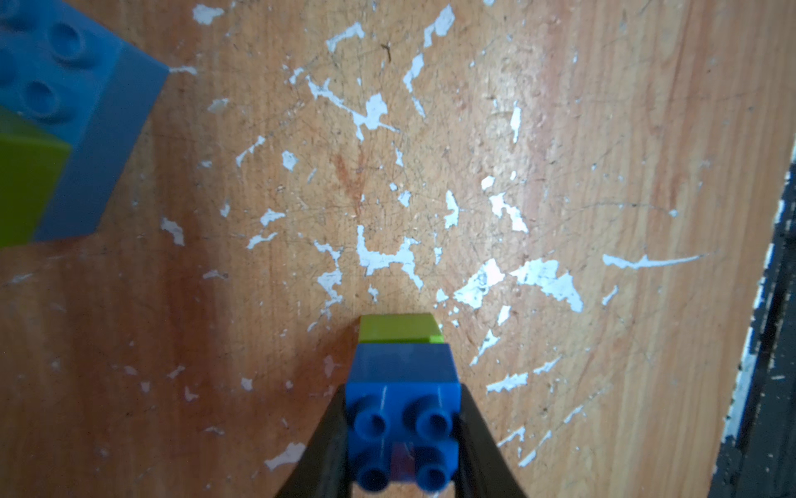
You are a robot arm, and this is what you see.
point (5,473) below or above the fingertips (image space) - Below.
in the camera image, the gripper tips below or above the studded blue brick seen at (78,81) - Below.
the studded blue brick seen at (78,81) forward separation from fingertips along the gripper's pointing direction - 3.0 cm.
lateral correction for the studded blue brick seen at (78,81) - Left.
